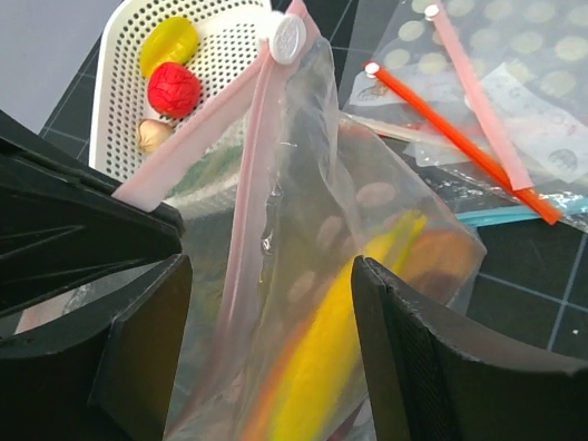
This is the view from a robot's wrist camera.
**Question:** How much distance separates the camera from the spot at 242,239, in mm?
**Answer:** The camera is 148 millimetres from the spot at 242,239.

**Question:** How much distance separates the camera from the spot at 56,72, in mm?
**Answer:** The camera is 728 millimetres from the spot at 56,72.

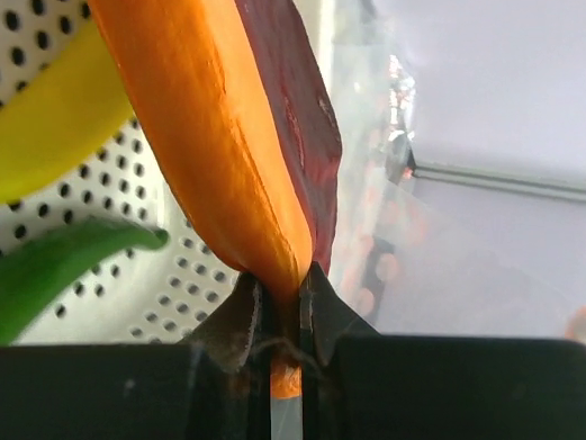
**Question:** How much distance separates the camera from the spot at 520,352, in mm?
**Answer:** The camera is 34 millimetres from the spot at 520,352.

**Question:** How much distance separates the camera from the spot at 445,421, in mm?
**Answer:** The camera is 31 millimetres from the spot at 445,421.

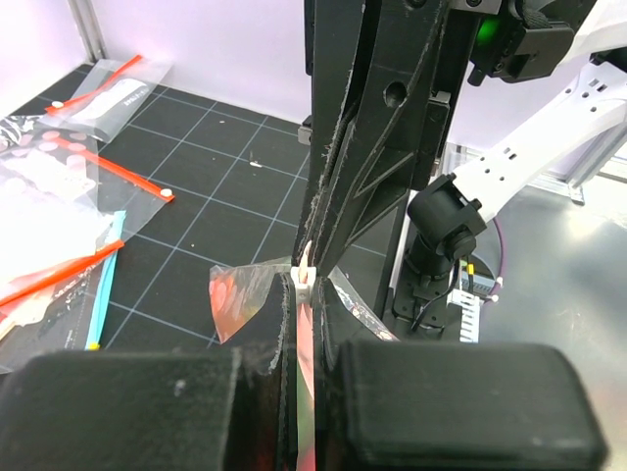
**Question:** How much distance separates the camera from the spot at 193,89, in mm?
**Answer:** The camera is 776 millimetres from the spot at 193,89.

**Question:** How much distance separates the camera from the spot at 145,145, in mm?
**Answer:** The camera is 658 millimetres from the spot at 145,145.

